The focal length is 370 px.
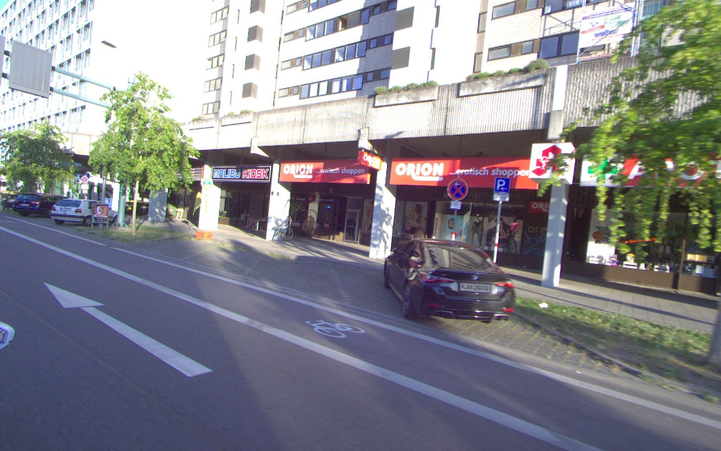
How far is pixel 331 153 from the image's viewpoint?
69.7 ft

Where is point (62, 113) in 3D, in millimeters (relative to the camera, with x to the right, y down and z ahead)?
(-34257, -13389, 42364)

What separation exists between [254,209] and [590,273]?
79.1 ft

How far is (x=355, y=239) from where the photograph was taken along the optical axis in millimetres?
25370

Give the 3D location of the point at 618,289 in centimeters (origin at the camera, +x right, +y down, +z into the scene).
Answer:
(944, 191, 1364)

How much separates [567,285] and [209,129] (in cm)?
2040

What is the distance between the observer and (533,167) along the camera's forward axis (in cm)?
1120

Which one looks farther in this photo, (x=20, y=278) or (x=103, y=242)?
(x=103, y=242)

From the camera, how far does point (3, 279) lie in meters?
6.42

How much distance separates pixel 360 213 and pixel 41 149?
74.6 ft

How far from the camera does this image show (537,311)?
8637mm

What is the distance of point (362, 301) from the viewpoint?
8224 millimetres

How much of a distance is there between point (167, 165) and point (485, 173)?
13314 mm

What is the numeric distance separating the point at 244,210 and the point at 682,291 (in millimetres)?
32827

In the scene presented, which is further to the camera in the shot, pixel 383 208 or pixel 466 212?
pixel 466 212

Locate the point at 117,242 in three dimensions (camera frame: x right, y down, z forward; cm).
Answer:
(-1002, 26, 1517)

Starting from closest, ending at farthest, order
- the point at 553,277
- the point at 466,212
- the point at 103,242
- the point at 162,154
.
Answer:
the point at 553,277
the point at 103,242
the point at 162,154
the point at 466,212

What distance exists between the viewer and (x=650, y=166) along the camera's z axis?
6.42 meters

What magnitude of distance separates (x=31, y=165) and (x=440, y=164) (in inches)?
1128

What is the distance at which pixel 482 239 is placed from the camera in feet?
66.3

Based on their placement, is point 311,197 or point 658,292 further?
point 311,197

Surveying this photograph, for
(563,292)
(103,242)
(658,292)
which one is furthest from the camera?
(103,242)

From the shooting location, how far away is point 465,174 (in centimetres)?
1433
